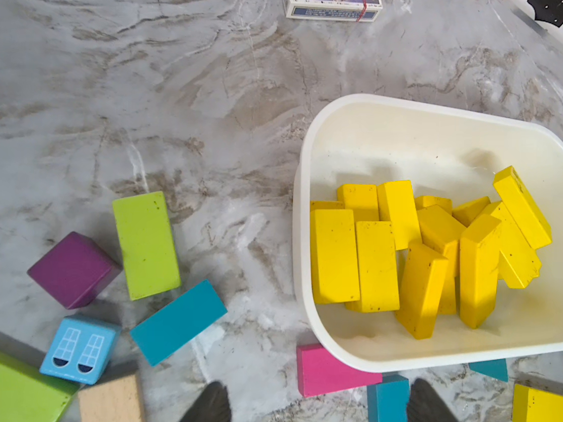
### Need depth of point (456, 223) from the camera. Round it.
Approx. 0.24 meters

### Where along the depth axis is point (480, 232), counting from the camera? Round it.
Approx. 0.22 meters

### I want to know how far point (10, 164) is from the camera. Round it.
Approx. 0.23 meters

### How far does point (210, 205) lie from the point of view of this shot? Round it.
Approx. 0.25 meters

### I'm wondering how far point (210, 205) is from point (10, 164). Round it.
Approx. 0.12 meters

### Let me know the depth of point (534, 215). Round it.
Approx. 0.25 meters

